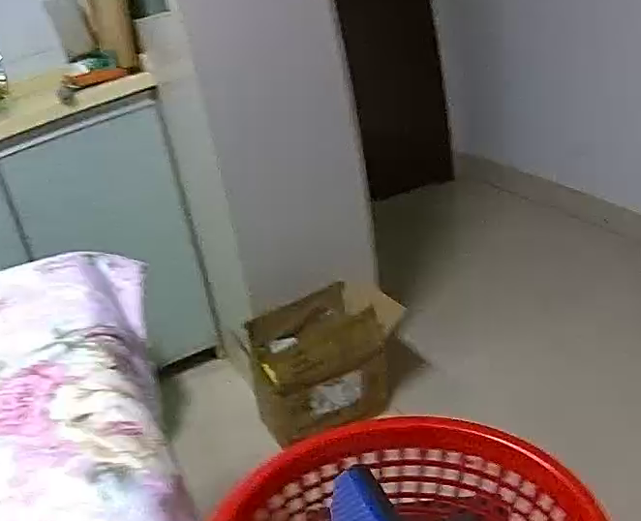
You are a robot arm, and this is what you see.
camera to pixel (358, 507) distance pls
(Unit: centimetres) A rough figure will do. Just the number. 11
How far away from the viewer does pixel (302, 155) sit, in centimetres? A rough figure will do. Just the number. 119
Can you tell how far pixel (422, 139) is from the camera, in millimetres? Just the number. 2465
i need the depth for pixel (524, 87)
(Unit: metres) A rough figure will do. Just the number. 2.11
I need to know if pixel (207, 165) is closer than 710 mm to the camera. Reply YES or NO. NO
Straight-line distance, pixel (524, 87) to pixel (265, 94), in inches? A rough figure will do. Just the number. 54
